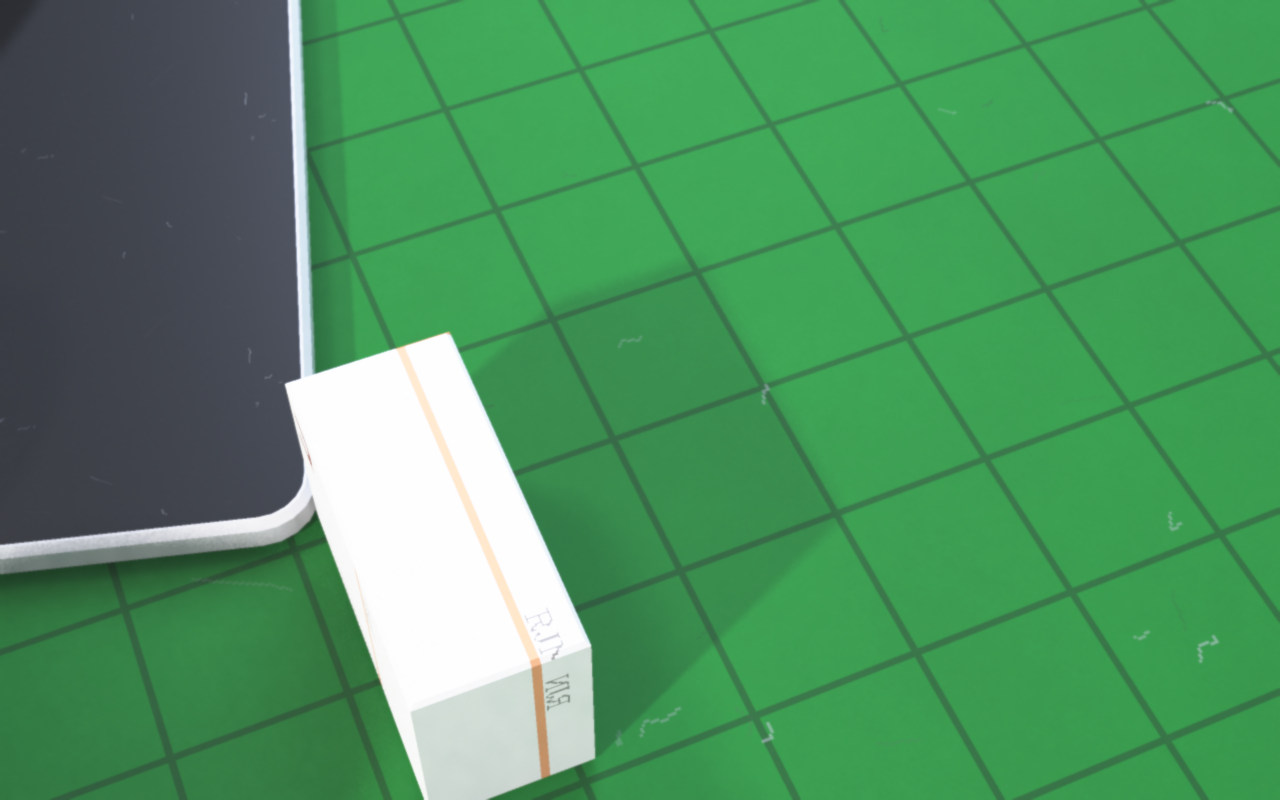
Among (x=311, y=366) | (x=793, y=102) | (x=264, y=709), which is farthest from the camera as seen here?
(x=793, y=102)

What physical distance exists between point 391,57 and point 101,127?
0.217 ft

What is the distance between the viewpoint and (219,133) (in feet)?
1.327

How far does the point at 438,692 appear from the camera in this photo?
0.290 metres

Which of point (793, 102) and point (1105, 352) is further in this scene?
point (793, 102)

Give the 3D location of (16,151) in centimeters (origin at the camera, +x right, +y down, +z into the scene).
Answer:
(-13.1, -5.2, 40.1)

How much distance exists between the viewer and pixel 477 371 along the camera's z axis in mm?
378

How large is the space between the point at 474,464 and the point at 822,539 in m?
0.075

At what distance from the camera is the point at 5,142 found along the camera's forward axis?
40.3 centimetres

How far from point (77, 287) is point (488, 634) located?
135 millimetres

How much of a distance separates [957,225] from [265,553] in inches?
6.22

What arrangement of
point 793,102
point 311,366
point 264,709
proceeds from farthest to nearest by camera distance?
point 793,102 → point 311,366 → point 264,709

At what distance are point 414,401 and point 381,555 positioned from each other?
0.100 ft

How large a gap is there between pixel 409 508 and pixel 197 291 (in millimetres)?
94

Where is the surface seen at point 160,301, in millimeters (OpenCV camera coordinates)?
(-95, -19, 378)

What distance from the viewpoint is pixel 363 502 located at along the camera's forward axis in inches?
12.22

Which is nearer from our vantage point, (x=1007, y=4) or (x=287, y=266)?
(x=287, y=266)

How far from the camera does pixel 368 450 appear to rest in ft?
1.038

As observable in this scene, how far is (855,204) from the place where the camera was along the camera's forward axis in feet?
1.327

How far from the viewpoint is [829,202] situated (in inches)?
15.93

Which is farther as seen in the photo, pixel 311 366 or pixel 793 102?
pixel 793 102

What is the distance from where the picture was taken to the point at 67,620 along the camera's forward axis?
0.345m

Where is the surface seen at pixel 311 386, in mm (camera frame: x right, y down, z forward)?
(-56, -2, 324)
